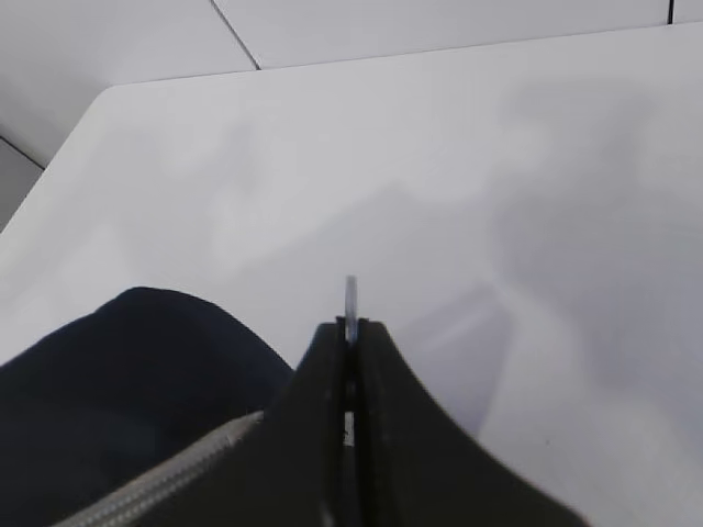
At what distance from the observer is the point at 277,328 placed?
41.1 centimetres

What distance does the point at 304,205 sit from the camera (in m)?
0.469

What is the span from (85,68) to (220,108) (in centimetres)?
28.1

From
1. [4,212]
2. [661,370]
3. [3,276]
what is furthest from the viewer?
[4,212]

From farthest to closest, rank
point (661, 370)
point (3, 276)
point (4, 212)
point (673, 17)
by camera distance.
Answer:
point (4, 212)
point (3, 276)
point (673, 17)
point (661, 370)

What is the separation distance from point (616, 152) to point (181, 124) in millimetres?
456

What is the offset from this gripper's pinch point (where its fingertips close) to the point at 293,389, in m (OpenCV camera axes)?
(-0.009, -0.002, -0.033)

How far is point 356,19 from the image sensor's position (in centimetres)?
50.1

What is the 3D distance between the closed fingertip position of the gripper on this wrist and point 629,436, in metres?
0.228

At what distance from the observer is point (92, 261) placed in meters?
0.552

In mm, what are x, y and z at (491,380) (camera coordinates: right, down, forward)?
(83, 82, 325)

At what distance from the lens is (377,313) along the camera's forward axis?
1.252 feet

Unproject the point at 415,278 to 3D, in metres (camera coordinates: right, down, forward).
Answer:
(0.044, 0.025, 0.383)

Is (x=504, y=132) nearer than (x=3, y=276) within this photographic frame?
Yes

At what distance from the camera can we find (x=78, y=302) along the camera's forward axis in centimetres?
52.5

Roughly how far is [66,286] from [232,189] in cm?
19.9

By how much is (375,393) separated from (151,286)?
44.9cm

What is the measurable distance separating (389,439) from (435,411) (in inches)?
0.44

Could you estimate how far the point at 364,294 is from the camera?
1.294ft

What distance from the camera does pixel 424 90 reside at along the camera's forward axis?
0.477 meters

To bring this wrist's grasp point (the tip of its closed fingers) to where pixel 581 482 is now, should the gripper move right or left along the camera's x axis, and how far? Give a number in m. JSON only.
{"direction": "right", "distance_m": 0.118}

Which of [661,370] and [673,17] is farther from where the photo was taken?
[673,17]

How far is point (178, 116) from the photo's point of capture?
2.061 ft

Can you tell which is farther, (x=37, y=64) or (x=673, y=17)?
(x=37, y=64)

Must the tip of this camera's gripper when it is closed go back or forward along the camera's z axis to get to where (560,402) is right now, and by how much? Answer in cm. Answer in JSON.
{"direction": "forward", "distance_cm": 18.2}

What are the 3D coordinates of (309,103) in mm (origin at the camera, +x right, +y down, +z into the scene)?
(-45, -139, 537)

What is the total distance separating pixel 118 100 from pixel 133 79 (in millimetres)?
37
